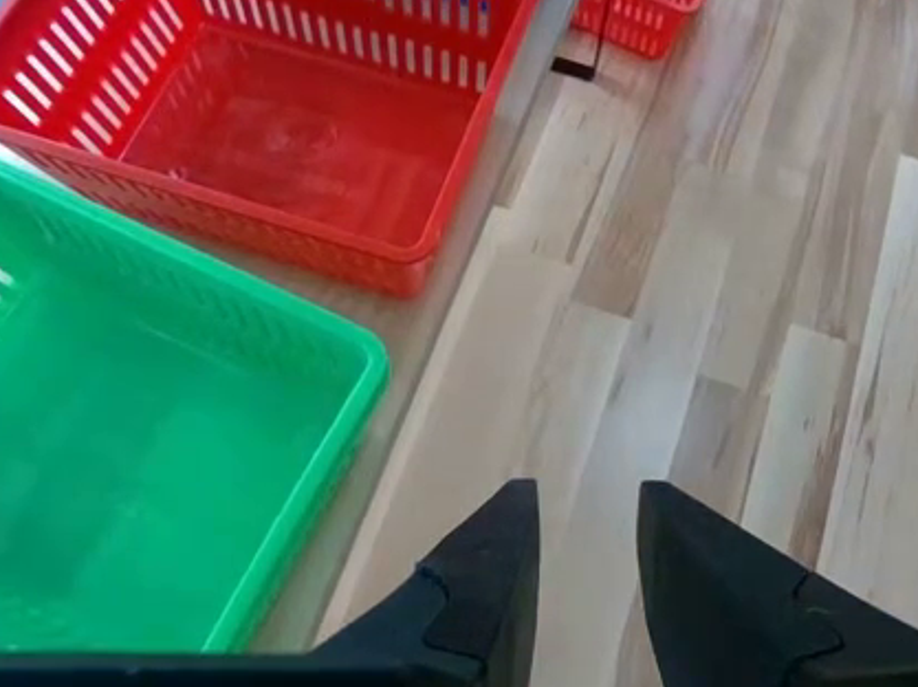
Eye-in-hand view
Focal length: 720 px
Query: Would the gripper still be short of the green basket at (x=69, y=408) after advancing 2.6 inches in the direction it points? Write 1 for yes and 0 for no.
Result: 1
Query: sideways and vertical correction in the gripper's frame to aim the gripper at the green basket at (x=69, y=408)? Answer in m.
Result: It's 0.161 meters to the left and 0.027 meters down.
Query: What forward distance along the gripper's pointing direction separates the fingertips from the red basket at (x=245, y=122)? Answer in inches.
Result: 7.9 inches or so.
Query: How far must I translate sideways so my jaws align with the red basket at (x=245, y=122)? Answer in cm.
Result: 12.5 centimeters to the left.
